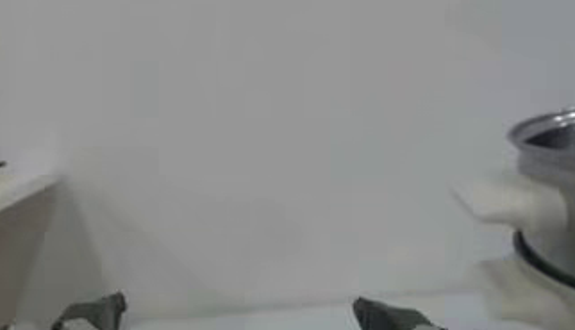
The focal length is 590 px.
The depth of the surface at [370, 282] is 70.8 cm.
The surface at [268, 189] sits 70.2 cm from the camera.
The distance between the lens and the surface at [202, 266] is 71.9 cm.
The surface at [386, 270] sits 70.6 cm from the camera.
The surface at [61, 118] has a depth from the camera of 70.7 cm.
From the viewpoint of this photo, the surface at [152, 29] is 68.6 cm away.
